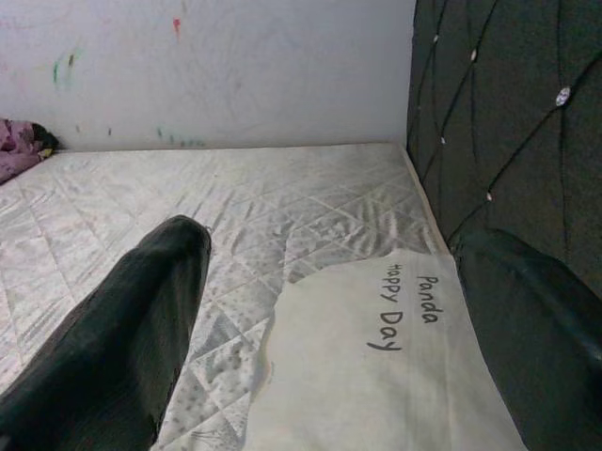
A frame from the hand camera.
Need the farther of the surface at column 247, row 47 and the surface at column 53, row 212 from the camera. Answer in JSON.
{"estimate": "surface at column 247, row 47"}
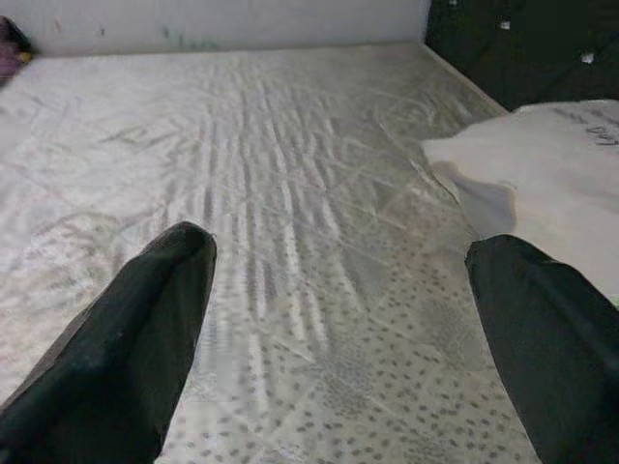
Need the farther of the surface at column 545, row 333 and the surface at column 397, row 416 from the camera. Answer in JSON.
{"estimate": "surface at column 397, row 416"}
